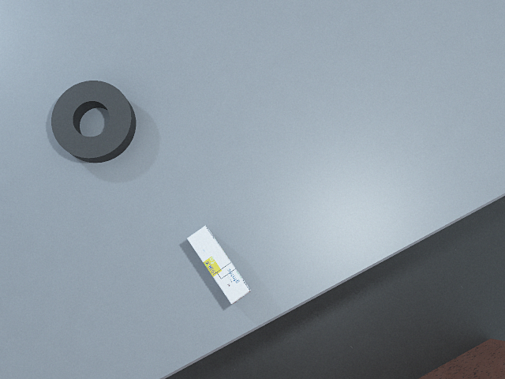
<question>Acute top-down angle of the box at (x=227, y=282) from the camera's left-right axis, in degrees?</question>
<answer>55</answer>
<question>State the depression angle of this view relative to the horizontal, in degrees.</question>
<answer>80</answer>
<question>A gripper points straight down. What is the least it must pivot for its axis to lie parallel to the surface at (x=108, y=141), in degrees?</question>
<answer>90</answer>
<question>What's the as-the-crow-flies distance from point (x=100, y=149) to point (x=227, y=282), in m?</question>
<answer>0.157</answer>
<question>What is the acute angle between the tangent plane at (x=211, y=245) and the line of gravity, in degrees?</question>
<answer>90</answer>
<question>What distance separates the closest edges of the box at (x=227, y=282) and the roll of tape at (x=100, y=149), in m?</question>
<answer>0.100</answer>
